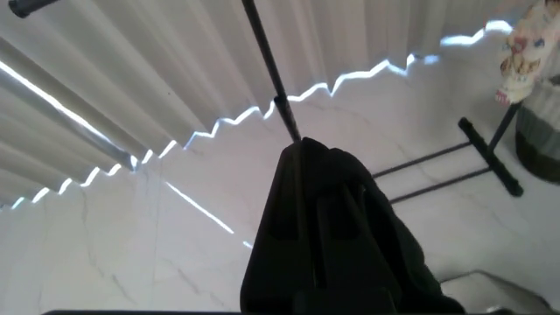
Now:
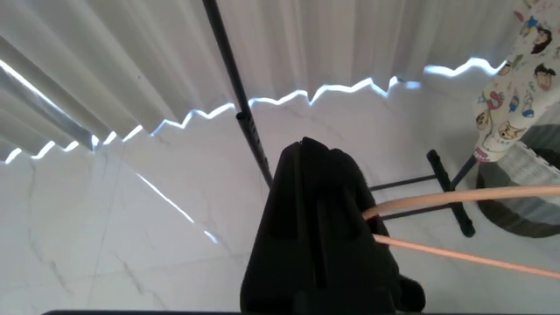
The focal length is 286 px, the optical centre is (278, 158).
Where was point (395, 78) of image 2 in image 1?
[411, 55]
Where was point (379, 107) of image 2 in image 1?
[399, 86]
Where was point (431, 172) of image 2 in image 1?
[466, 139]
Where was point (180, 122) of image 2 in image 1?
[209, 131]
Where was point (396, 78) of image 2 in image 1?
[413, 55]
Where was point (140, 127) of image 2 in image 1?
[174, 142]
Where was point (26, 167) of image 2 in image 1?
[78, 195]
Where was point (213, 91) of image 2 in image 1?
[236, 97]
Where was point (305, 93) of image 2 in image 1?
[325, 85]
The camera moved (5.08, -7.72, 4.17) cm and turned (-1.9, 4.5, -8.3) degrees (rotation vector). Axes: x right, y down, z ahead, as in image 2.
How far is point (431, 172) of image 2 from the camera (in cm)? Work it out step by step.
Match in image 1: (466, 139)
Lens distortion: small
With the camera's turn undone = (466, 139) rotated by (1.9, -4.5, 8.3) degrees = (437, 155)
Parallax in y = 155 − 172 = -17 px
Pixels from centre = 155 − 158 = -3 px
Depth = (focal length × move down − pixels from centre × move ahead) / parallax = (286 × (-7.72) − (-3) × 4.17) / (-17) = (-2207.92 − (-12.51)) / (-17) = -2195.41 / (-17) = 129.1 cm
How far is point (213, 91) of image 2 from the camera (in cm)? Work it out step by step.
Match in image 1: (236, 97)
Lens distortion: small
With the camera's turn undone = (236, 97) rotated by (1.9, -4.5, 8.3) degrees = (223, 79)
Parallax in y = 79 − 91 = -12 px
Pixels from centre = 79 − 158 = -79 px
Depth = (focal length × move down − pixels from centre × move ahead) / parallax = (286 × (-7.72) − (-79) × 4.17) / (-12) = (-2207.92 − (-329.43)) / (-12) = -1878.49 / (-12) = 156.5 cm
